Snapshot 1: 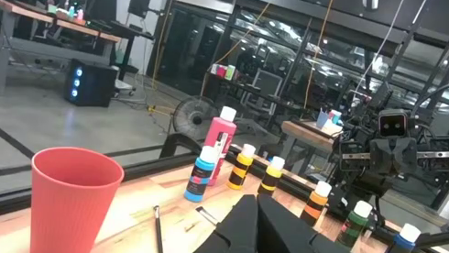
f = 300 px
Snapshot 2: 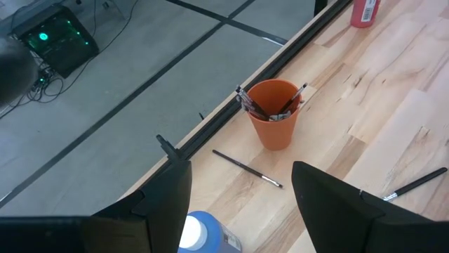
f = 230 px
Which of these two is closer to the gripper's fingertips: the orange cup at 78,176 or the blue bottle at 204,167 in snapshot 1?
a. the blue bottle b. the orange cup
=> b.
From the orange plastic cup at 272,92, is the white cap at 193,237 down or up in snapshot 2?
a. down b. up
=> a.
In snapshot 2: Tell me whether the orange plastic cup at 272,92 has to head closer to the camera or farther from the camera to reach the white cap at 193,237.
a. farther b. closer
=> b.
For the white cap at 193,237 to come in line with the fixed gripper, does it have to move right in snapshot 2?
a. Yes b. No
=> a.
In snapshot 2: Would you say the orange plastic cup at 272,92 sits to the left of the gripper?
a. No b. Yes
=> a.
